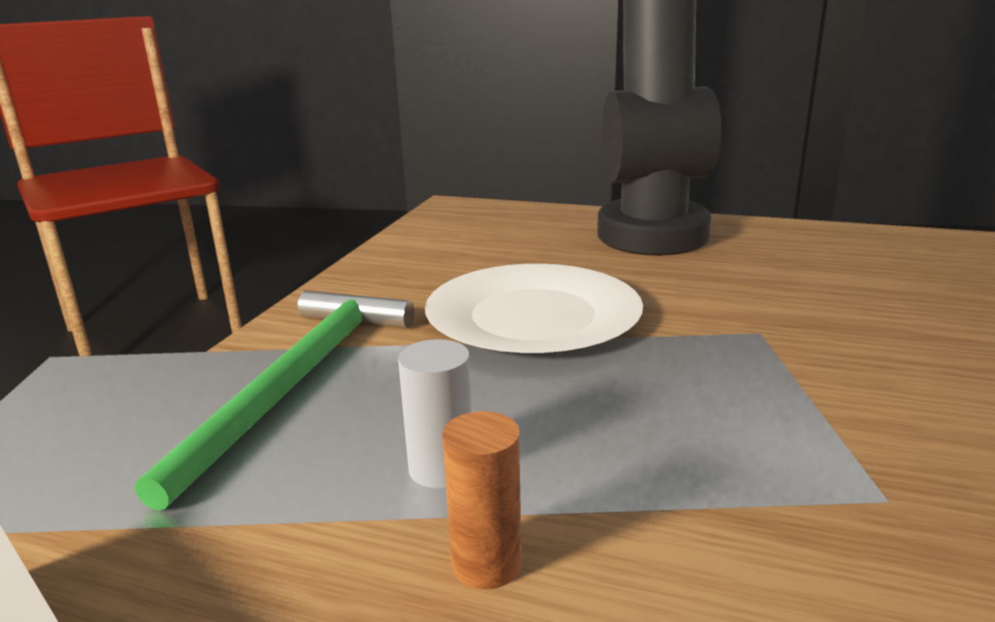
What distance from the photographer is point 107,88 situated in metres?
2.079

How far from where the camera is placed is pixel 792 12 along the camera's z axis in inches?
104.95

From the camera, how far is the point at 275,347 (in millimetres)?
681

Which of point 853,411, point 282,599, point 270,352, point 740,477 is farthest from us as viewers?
point 270,352

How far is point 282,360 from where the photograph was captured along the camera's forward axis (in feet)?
1.979

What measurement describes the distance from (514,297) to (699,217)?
27.0 cm

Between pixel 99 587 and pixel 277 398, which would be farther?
pixel 277 398

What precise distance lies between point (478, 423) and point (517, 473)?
1.31 inches

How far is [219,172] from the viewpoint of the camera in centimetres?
334.0

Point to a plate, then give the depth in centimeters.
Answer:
[533,308], 73.4 centimeters

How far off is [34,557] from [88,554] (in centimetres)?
3.1

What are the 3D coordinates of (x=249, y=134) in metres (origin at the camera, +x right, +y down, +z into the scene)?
(-1.072, -0.765, 3.238)

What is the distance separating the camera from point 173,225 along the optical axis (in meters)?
3.146

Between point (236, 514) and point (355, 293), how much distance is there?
0.353 m

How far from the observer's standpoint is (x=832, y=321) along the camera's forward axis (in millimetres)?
698

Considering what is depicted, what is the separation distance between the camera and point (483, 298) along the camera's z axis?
0.757 meters

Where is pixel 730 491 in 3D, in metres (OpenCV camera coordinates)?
(0.148, 0.115, 0.477)

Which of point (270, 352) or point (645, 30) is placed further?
point (645, 30)

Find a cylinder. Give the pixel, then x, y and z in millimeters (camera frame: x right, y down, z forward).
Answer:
(483,498), at (-7, 96, 382)
